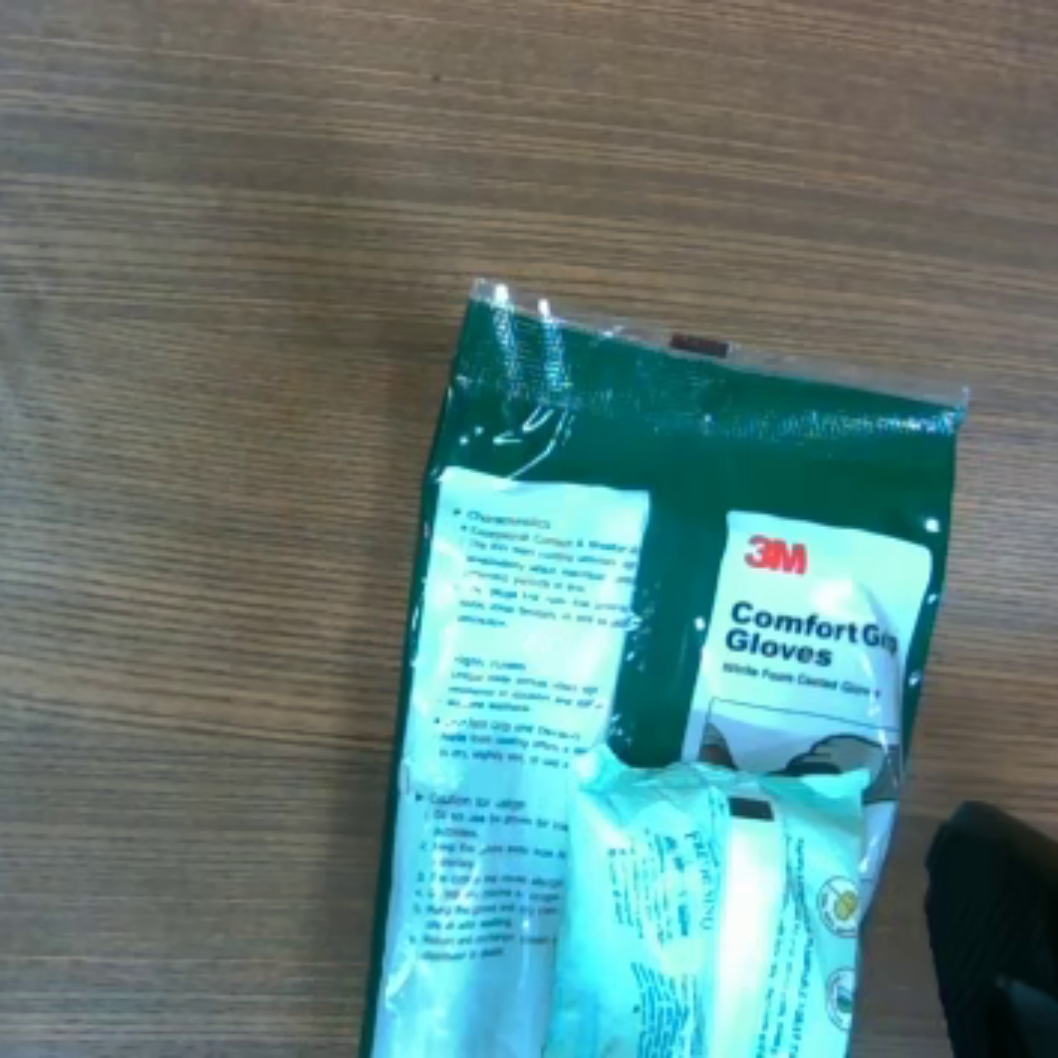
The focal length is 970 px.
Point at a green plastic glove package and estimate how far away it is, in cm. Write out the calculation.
Position in the image: (691, 494)
Edge pixels: (404, 666), (911, 729)
Size in the image = sqrt((911 - 404)^2 + (729 - 666)^2) = 511 px
Actual size ≈ 13.0 cm
Depth = focal length * actual size / size in the image = 970 * 13.0 / 511 = 24.7 cm
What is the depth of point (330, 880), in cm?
24.0
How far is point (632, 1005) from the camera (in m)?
0.204
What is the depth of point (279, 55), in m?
0.248
